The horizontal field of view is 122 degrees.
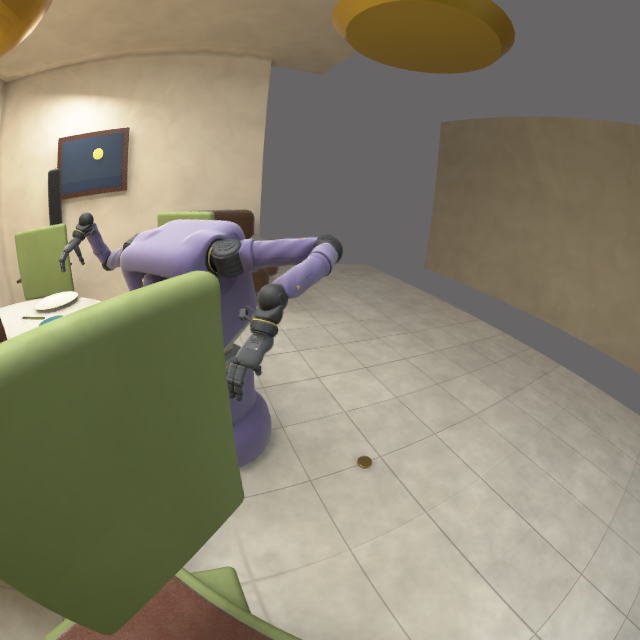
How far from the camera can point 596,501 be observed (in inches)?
37.61

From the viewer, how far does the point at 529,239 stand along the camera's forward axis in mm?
3637

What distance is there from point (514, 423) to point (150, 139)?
170.97 inches

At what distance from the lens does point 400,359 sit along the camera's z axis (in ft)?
7.896

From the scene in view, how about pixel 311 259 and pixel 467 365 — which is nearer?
pixel 311 259

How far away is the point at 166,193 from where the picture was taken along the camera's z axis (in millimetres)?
2951

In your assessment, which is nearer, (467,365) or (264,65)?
(467,365)

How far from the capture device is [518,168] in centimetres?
351.9

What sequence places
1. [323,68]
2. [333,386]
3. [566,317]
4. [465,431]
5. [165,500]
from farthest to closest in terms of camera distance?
[566,317]
[323,68]
[333,386]
[465,431]
[165,500]

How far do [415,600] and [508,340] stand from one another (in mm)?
2888

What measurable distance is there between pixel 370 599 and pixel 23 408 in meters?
1.193

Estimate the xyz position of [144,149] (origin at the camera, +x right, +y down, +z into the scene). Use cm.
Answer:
(-198.5, -192.8, 262.1)

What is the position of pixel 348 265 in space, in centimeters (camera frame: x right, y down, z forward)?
(52.0, -99.4, 541.7)

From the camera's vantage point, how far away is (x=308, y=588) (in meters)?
0.787

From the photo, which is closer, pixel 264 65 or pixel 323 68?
pixel 264 65

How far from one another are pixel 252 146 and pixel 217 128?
0.489 metres

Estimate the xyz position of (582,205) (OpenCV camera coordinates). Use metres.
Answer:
(3.502, -1.527, 2.726)

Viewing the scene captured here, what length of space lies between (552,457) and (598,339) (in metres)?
2.736

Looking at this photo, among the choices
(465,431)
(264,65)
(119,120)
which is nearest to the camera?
(465,431)

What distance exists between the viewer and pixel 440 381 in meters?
2.127

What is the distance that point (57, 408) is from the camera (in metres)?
0.169

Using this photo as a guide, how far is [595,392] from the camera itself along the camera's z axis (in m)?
1.930

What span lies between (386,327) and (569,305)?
2809 millimetres
